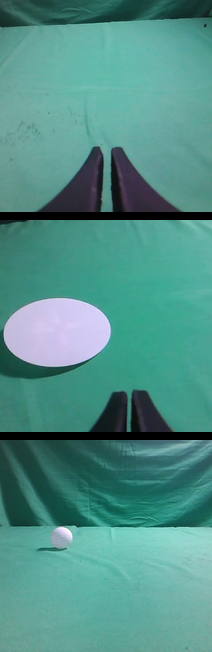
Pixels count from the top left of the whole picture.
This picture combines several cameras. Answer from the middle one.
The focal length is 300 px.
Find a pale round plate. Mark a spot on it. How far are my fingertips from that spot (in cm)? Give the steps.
Where the fingertips would meet: pixel (130, 414), depth ≈ 12.0 cm
Pale round plate: pixel (57, 332), depth ≈ 34.2 cm
Ahead = object depth - fingertip depth = 34.2 - 12.0 = 22.2 cm
Right of the fingertips ≈ -8.0 cm
Down from the fingertips ≈ -3.4 cm
Total distance = √(ahead² + right² + down²) = √(22.2² + (-8.0)² + (-3.4)²) = 23.8 cm
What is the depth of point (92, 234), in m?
0.58
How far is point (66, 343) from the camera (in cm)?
32.9
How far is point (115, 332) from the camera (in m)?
0.35
